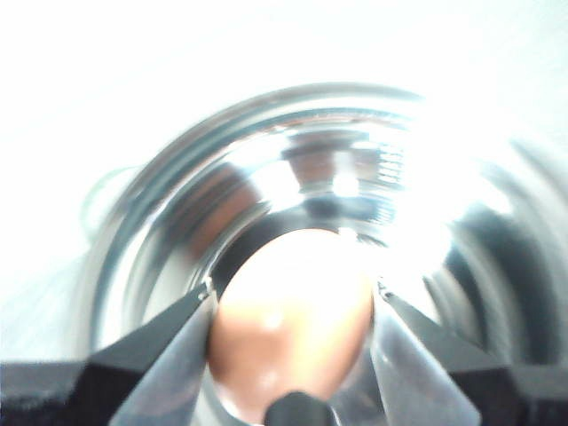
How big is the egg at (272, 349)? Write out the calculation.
Actual size ≈ 5.8 cm
Edges: (230, 409), (349, 243)
Size in the image = √((349 − 230)² + (409 − 243)²) = 204 px
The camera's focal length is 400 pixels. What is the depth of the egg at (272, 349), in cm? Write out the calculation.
Distance = focal length × actual size ÷ size in the image = 400 × 5.8 ÷ 204 = 11.4 cm
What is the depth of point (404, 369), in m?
0.111
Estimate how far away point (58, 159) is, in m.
0.392
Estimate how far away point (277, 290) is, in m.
0.107
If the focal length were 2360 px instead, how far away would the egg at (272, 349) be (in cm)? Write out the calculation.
Distance = focal length × actual size ÷ size in the image = 2360 × 5.8 ÷ 204 = 67.1 cm
